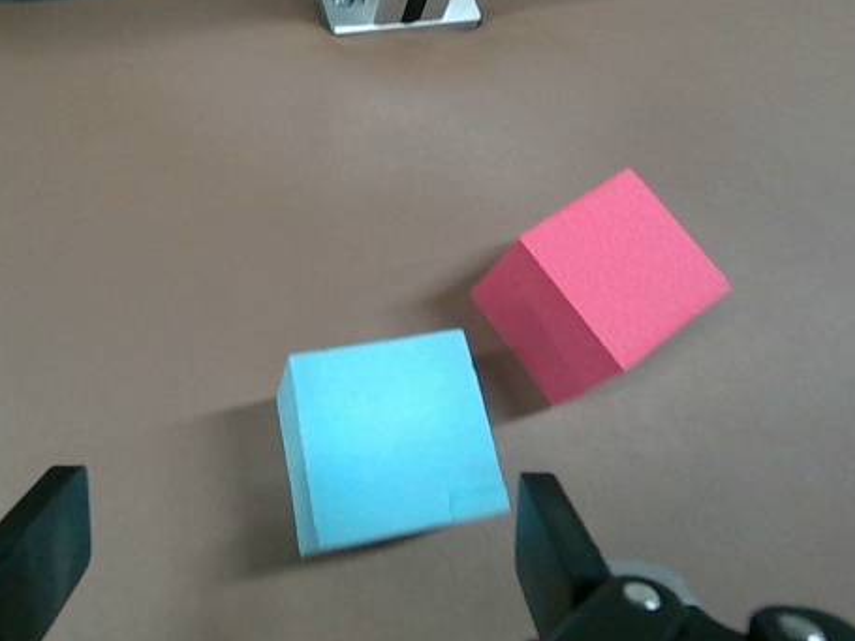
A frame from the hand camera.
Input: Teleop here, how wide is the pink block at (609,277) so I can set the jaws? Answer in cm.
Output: It's about 8.2 centimeters across.
